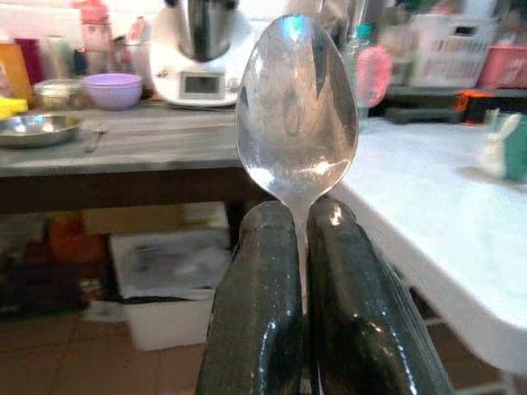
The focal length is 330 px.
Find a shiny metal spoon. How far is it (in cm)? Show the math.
Location: (296, 108)
Opposite edges: (242, 163), (350, 163)
Size in pixels = 350 - 242 = 108 px
Physical size: about 3.8 cm
Depth = focal length * physical size / size in pixels = 330 * 3.8 / 108 = 11.6 cm
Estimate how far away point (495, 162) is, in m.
0.51
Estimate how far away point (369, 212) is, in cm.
42.6
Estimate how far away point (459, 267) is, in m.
0.31
